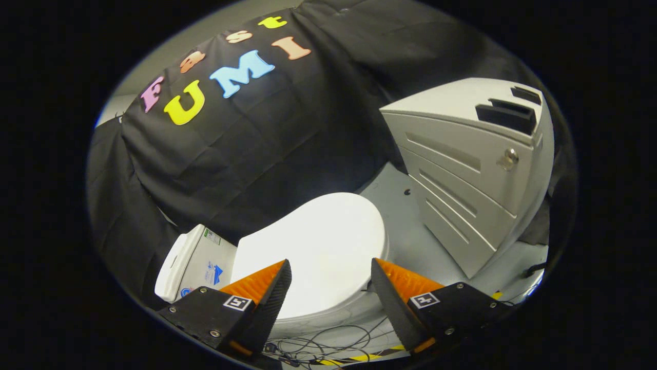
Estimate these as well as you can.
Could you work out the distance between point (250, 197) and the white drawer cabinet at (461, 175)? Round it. approximately 110 centimetres
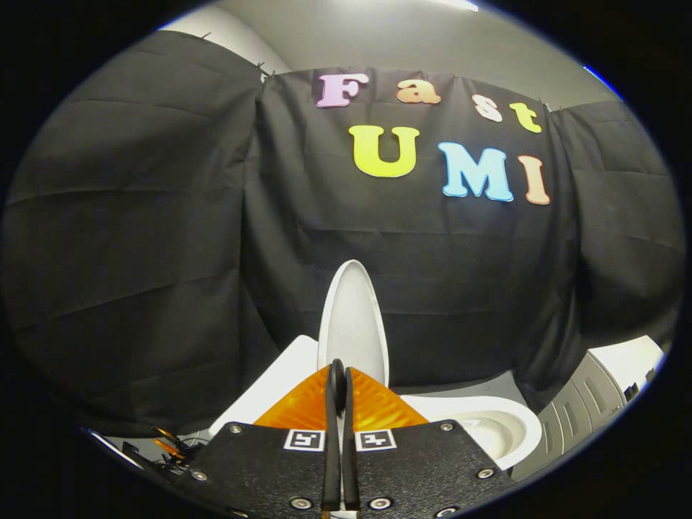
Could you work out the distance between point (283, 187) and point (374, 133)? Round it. approximately 54 centimetres
